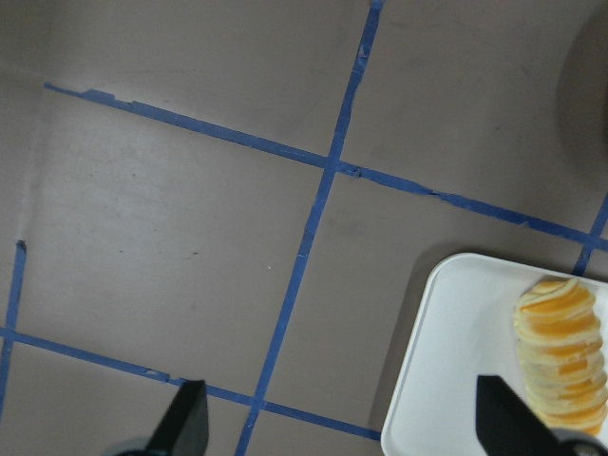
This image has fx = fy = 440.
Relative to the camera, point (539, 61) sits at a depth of 14 inches.
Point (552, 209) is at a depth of 15 inches.
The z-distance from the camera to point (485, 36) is 14 inches.
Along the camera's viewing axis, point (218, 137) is 15 inches out.
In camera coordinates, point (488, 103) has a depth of 14 inches.
